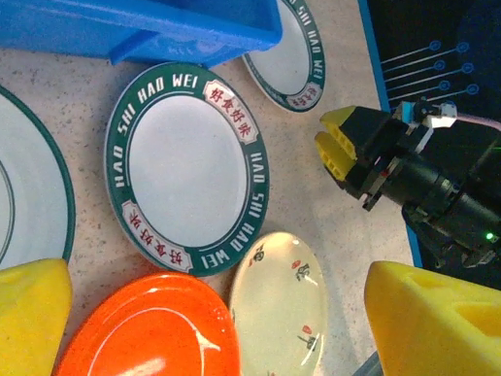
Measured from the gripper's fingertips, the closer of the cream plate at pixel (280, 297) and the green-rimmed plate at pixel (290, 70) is the cream plate.
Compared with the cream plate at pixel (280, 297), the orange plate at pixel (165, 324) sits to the left in the photo.
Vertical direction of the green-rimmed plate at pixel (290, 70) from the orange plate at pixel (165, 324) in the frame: up
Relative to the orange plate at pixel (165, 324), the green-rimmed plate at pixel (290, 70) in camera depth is farther.
